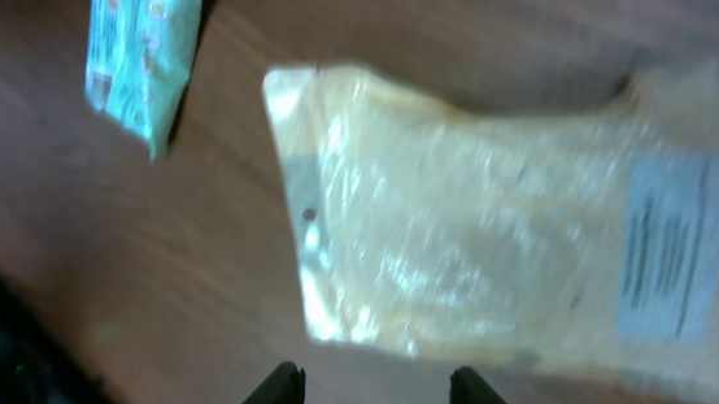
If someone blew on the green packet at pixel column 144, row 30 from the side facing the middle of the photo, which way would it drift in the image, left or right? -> Left.
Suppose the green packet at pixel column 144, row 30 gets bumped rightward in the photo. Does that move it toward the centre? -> Yes.
